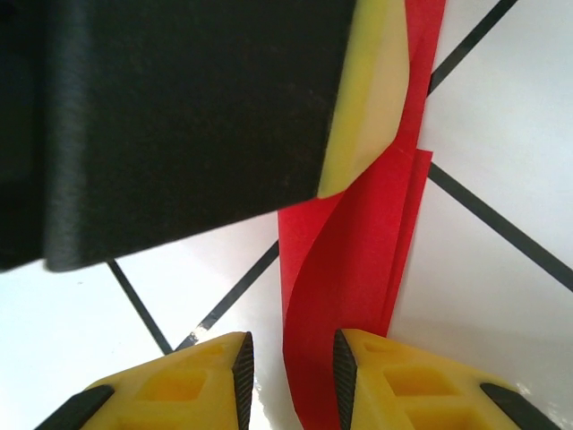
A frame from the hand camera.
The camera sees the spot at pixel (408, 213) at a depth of 9.8cm.
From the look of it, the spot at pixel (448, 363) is 7.0cm from the camera.
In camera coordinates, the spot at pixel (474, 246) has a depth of 9.1cm.
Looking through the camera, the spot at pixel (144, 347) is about 12.4cm away.
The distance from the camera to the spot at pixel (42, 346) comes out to 14.3cm.
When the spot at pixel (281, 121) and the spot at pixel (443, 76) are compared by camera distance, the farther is the spot at pixel (443, 76).
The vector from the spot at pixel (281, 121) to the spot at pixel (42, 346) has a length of 15.3cm.
